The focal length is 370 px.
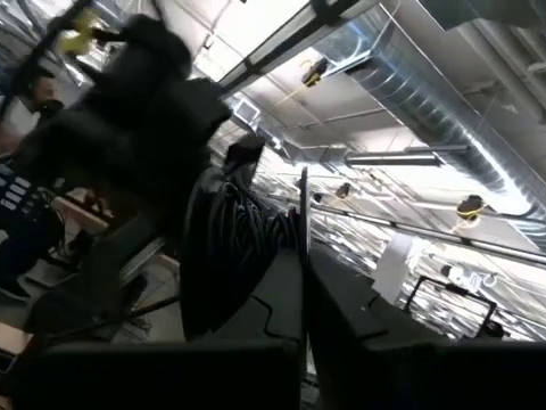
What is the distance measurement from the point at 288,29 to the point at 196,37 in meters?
2.355

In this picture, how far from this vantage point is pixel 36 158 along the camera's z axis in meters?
0.268

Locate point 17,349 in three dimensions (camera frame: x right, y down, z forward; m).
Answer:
(-0.419, 0.236, 0.589)

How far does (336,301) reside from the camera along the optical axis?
0.233ft

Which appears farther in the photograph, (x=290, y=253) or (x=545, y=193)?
(x=545, y=193)

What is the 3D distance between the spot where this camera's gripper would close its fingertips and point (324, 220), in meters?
5.582

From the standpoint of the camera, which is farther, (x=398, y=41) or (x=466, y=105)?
(x=466, y=105)

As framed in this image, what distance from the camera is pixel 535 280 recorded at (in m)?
4.476

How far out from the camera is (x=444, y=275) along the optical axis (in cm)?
485.6

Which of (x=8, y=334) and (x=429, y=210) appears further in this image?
(x=429, y=210)

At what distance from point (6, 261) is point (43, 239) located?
261 millimetres

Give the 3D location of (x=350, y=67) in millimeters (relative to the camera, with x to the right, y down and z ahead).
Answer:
(591, -1044, 2806)

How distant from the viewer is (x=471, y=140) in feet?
10.116

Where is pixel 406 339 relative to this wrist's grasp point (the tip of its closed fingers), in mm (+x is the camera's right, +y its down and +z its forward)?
(13, 3, -53)

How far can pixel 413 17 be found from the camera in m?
2.581

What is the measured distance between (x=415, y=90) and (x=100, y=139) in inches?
114.72

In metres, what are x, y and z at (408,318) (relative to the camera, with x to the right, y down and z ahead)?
(0.024, 0.020, 0.065)

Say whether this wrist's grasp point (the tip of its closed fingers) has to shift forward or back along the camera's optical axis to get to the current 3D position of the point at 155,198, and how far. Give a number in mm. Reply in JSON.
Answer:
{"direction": "forward", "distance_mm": 142}

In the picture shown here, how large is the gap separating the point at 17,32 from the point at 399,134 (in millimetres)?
5162

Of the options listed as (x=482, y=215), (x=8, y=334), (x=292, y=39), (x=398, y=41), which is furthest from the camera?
(x=482, y=215)

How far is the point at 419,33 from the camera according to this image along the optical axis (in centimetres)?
268.6

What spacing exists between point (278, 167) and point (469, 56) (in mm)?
3203

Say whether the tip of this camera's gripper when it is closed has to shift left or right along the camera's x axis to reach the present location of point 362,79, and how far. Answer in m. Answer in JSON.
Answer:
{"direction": "right", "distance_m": 0.678}

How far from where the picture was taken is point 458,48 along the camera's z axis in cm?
263.1

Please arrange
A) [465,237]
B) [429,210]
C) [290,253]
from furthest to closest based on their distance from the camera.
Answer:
[429,210], [465,237], [290,253]

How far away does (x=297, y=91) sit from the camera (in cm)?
448.2

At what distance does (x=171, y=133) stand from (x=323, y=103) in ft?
14.366
